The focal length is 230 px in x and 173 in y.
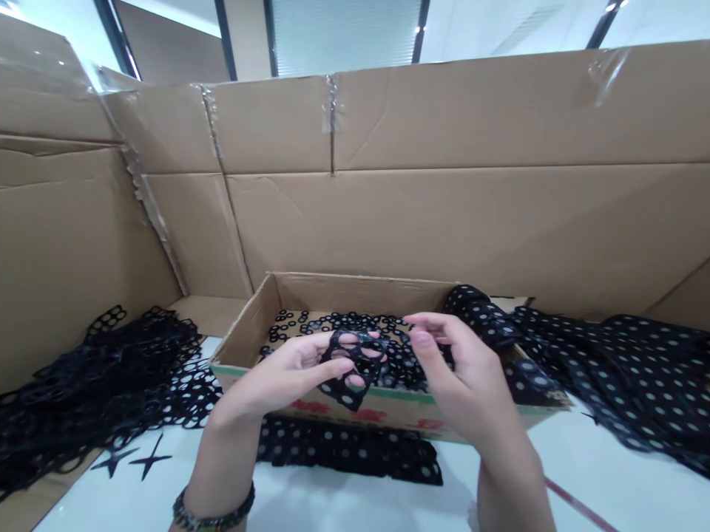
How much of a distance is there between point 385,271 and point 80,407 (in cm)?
62.0

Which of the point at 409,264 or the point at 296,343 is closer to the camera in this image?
the point at 296,343

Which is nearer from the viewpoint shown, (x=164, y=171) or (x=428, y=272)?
(x=164, y=171)

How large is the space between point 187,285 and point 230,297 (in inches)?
5.27

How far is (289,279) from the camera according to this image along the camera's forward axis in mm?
521

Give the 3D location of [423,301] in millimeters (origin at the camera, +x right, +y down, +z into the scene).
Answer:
(148, 109, 567)

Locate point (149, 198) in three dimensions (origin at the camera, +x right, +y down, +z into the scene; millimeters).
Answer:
(-457, -199, 446)

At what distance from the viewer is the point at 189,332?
492 mm

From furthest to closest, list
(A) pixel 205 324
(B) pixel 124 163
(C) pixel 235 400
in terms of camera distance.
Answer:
(A) pixel 205 324 > (B) pixel 124 163 > (C) pixel 235 400

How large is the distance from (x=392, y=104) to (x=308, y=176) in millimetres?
191

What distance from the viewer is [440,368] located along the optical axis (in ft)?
0.62

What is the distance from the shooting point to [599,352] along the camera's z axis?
488 millimetres

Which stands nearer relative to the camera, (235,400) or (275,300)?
(235,400)

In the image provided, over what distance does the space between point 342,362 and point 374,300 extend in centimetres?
35.7

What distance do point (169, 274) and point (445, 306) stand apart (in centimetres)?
68.1

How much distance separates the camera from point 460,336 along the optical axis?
0.674 ft

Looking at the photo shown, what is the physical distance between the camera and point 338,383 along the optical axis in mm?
222

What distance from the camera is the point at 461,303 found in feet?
1.54

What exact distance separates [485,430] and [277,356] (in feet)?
0.53

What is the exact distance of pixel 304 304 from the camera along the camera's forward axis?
0.57 metres

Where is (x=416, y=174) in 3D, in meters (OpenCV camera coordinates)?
(0.106, -0.220, 0.449)

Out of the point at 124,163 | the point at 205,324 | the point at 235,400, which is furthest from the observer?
the point at 205,324

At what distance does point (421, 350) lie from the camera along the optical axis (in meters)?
0.19
